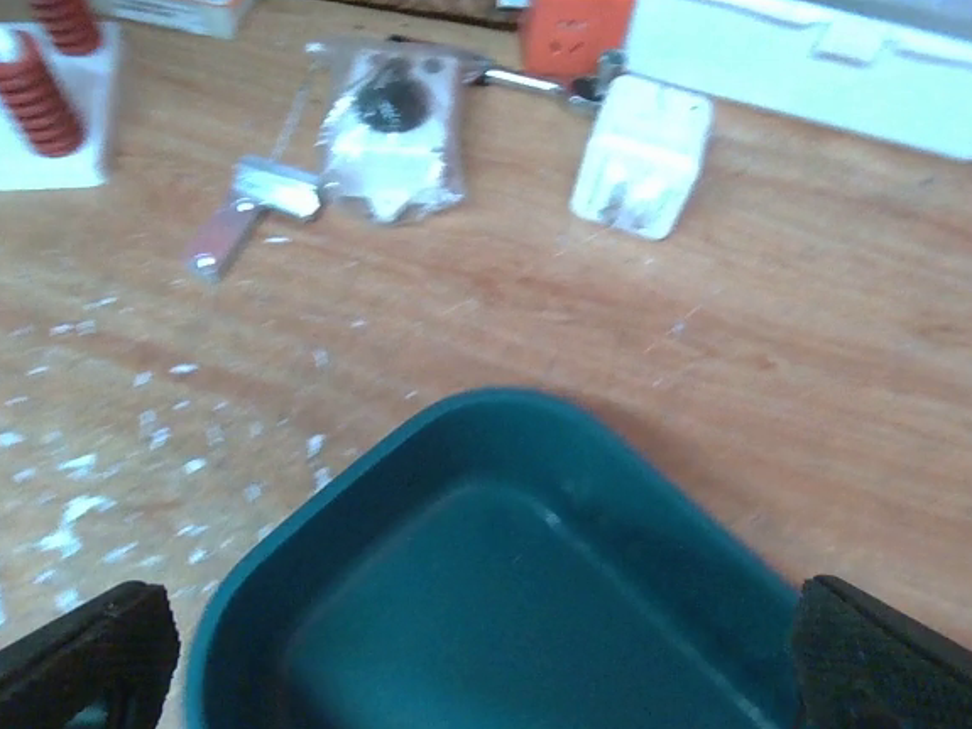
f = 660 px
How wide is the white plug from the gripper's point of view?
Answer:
Approximately 0.056 m
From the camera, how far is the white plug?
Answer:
Approximately 0.320 m
